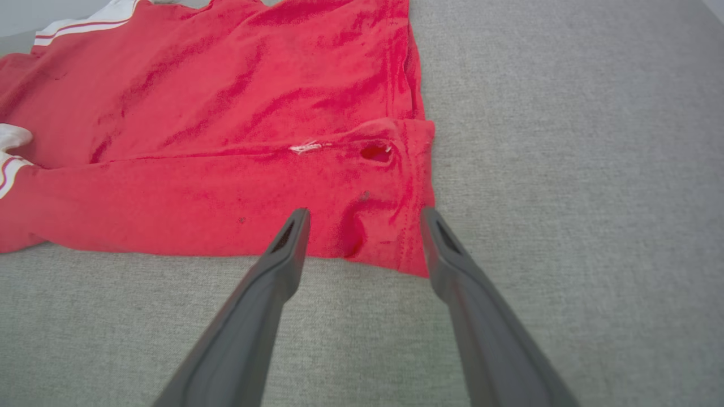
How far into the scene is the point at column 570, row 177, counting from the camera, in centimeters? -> 16.1 centimeters
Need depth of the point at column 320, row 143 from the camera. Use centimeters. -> 16.0 centimeters
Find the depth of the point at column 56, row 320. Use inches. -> 6.3 inches
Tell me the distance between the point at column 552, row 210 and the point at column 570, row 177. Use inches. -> 1.0 inches
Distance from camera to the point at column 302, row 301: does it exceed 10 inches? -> No
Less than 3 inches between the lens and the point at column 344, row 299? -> No
